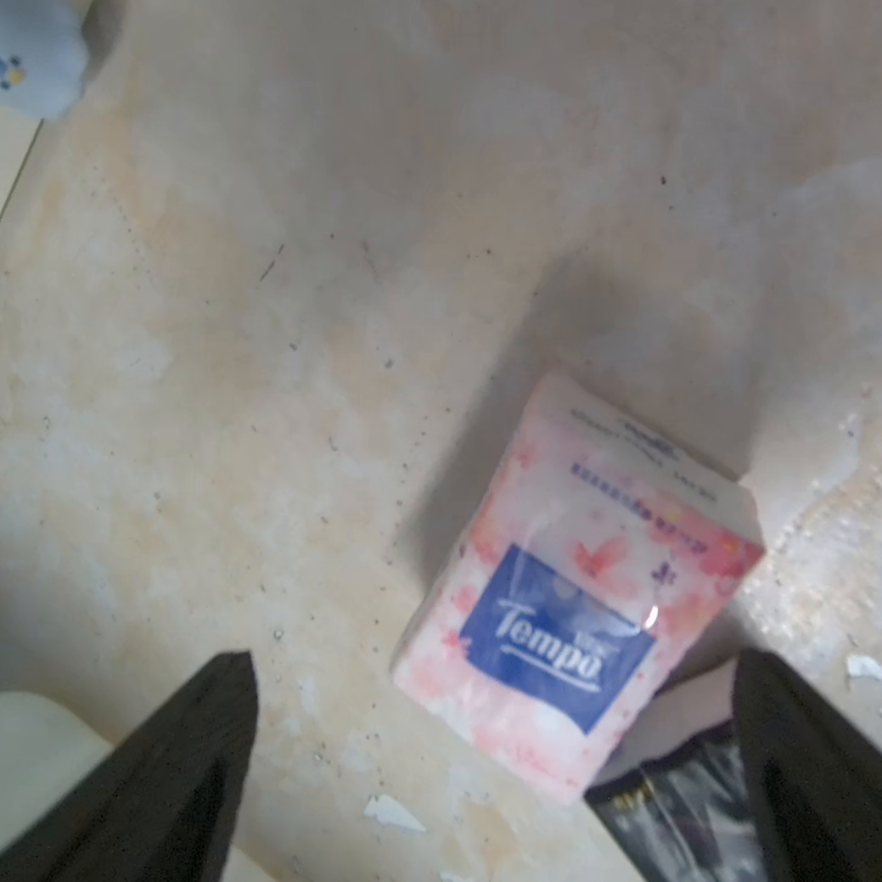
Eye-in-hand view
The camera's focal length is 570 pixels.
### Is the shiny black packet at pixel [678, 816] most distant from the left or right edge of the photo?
left

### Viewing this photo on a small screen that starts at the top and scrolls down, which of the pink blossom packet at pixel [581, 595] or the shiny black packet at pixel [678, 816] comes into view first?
the pink blossom packet

